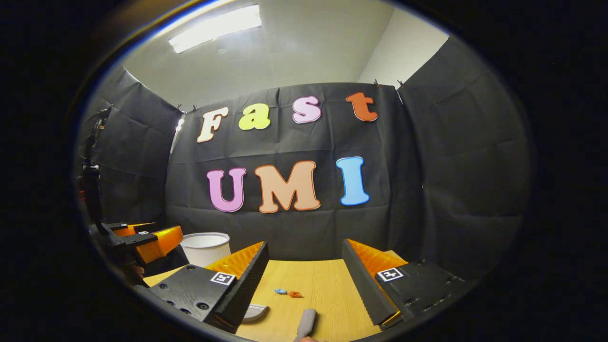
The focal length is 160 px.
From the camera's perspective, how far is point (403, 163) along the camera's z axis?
829 mm

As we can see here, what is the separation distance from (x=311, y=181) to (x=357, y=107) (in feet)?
2.19

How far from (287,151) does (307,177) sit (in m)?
0.22

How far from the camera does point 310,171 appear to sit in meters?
0.87

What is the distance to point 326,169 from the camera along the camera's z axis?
0.87 metres

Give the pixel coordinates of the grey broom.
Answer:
(305, 324)

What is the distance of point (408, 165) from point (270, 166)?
0.88 meters

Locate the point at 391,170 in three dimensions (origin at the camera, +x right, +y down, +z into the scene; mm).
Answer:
(529, -31, 826)

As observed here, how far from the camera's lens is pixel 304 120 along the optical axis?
94.5cm

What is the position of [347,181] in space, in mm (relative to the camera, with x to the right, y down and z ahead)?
(246, 45, 847)

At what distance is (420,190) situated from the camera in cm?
80.0

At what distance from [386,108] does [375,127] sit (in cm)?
20.9

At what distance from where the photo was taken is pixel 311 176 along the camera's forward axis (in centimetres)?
86.6

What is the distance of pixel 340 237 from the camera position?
792 millimetres

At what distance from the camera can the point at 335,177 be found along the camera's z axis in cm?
85.9
